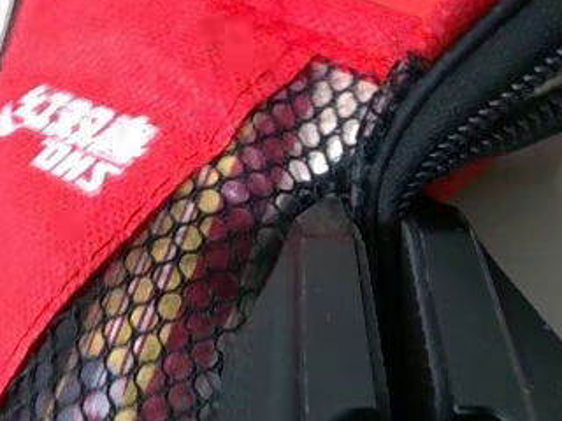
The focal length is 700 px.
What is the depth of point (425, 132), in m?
0.081
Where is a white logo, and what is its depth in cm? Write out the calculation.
Position in the image: (79, 128)
Endpoints: (53, 175), (91, 100)
Size in the image = sqrt((91 - 53)^2 + (175 - 100)^2) = 84 px
Physical size ≈ 1.4 cm
Depth = focal length * physical size / size in the image = 700 * 1.4 / 84 = 11.7 cm
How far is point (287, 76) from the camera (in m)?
0.103
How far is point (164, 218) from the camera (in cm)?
10.1
